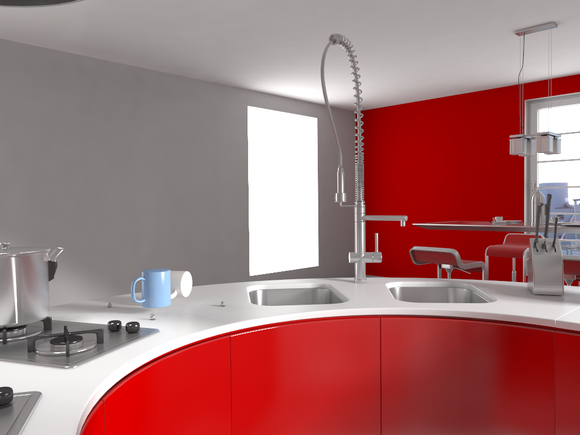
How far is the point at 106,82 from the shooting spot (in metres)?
4.89

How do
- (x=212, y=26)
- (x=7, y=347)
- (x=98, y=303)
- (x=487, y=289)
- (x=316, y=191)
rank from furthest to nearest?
(x=316, y=191) > (x=212, y=26) > (x=487, y=289) > (x=98, y=303) > (x=7, y=347)

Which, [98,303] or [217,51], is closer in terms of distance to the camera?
[98,303]

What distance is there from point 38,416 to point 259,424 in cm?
73

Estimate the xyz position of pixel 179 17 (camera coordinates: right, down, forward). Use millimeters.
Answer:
(-836, -1508, 3794)

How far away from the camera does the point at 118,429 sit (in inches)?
36.4

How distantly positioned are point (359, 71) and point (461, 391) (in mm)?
4460

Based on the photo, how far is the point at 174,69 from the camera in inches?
206

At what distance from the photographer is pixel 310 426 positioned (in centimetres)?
143

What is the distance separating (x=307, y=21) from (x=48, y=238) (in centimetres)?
294

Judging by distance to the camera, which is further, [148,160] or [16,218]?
[148,160]

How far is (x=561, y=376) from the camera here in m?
1.29

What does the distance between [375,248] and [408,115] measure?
5.57 meters

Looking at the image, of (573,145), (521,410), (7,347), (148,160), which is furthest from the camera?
(573,145)

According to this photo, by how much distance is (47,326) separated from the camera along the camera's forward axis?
1.21 m

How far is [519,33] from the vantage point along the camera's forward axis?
164 inches

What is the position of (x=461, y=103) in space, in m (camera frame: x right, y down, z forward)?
(2.24, -1.48, 6.56)

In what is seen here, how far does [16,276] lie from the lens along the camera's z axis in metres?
1.11

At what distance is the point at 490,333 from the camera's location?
54.6 inches

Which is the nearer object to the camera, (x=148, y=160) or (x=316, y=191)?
(x=148, y=160)

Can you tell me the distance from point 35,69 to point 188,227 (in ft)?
7.02

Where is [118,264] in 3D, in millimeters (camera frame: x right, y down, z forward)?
(-1707, 464, 4989)

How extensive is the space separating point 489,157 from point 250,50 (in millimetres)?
3427
